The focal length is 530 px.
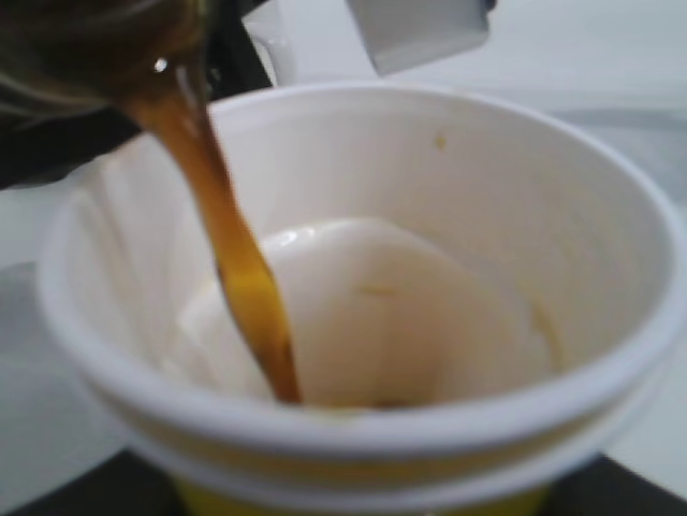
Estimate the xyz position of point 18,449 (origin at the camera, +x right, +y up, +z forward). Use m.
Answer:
(-0.102, -0.066, 0.167)

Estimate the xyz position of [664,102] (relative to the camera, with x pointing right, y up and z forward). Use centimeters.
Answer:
(19.4, 8.3, 32.2)

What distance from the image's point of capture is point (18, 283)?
0.23 metres

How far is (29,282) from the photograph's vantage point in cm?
23.1

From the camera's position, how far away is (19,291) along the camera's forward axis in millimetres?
227

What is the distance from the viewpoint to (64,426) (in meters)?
0.17

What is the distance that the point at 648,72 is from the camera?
353mm

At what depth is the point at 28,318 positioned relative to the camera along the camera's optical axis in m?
0.21

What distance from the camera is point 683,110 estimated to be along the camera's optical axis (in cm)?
31.5

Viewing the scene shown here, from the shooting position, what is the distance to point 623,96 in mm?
333

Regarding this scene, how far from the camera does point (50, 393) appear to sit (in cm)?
18.3
